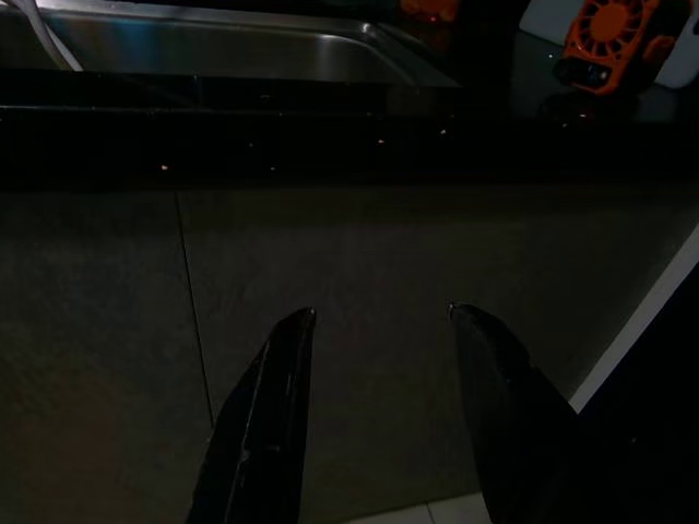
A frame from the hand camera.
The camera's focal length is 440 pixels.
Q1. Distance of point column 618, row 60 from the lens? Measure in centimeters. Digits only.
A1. 36.8

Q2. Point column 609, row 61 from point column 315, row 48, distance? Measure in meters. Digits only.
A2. 0.416

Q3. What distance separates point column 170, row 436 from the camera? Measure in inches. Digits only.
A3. 19.1

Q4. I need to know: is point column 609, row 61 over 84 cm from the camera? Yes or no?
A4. no

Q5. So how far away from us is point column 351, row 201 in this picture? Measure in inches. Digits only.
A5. 14.2

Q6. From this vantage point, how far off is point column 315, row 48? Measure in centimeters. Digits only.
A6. 65.4

